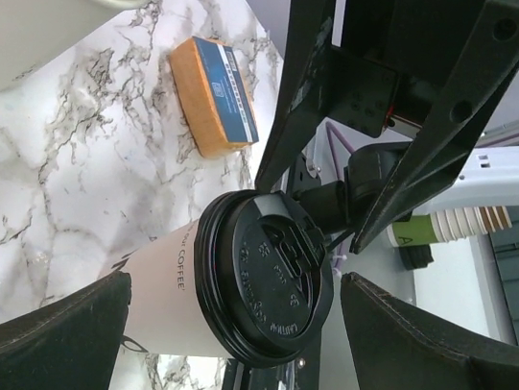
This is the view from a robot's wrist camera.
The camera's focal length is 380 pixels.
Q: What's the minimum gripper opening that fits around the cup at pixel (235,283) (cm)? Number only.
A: 8.0
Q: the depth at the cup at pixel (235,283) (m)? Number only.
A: 0.158
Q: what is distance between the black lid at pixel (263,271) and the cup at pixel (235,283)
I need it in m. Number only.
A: 0.020
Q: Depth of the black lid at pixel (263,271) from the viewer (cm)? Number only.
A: 17.4
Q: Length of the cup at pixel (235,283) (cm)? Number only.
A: 12.1
